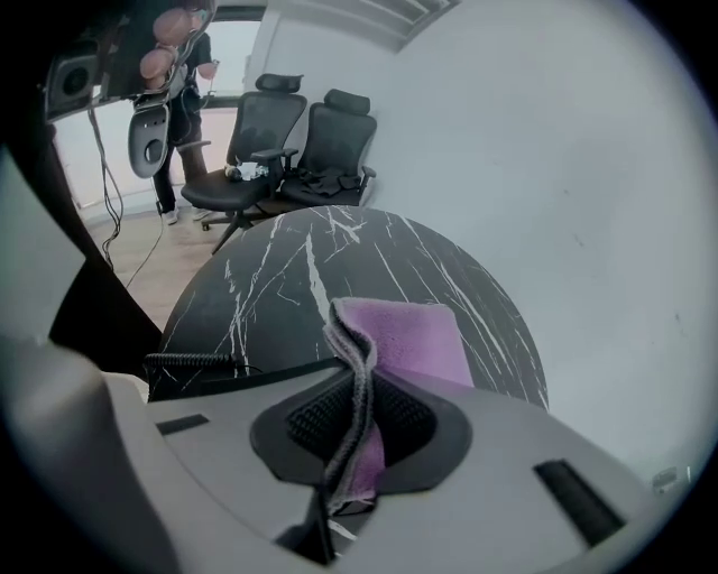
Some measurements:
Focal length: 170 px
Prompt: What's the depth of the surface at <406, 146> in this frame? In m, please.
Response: 0.836 metres.

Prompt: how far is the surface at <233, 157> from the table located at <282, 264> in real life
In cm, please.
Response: 134.0 centimetres.

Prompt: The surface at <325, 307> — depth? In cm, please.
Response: 23.4 centimetres.

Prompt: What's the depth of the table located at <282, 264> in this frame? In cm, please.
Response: 25.4 centimetres.

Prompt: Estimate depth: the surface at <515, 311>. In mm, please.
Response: 419 millimetres.

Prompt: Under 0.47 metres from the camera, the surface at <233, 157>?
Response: No.

